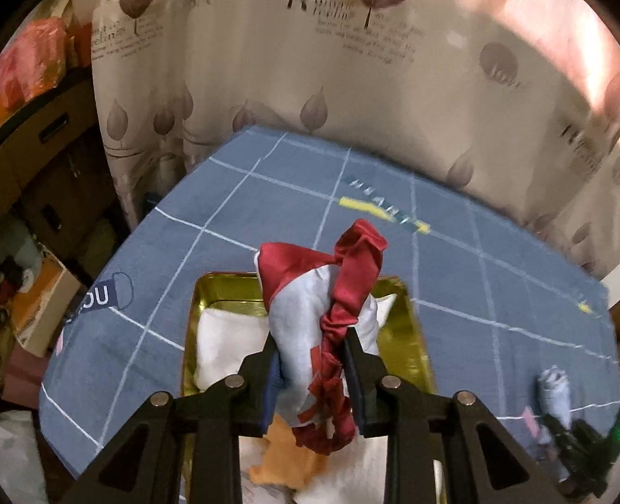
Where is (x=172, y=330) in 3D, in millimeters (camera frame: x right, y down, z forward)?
(-123, 68, 192)

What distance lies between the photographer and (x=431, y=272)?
0.947ft

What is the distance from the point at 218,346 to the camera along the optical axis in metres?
0.15

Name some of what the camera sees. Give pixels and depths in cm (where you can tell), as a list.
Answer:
- wooden cabinet (37, 147)
- open tin (413, 335): 18.2 cm

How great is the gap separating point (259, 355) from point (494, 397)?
0.27 m

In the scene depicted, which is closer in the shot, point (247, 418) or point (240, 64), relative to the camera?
point (247, 418)

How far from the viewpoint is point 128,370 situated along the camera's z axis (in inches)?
6.19

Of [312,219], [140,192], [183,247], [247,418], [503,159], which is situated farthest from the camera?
[140,192]

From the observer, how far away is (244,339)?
6.32 inches

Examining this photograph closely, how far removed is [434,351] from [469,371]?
0.172ft

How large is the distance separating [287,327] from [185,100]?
1.617 feet

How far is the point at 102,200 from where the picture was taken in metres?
0.57

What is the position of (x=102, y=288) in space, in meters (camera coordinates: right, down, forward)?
(-0.211, 0.033, 0.188)

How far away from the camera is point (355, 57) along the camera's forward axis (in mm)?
299

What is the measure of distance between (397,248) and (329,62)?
0.32 meters

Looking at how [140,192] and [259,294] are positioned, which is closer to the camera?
[259,294]

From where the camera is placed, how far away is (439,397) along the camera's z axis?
6.6cm

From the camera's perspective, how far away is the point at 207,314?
155 mm
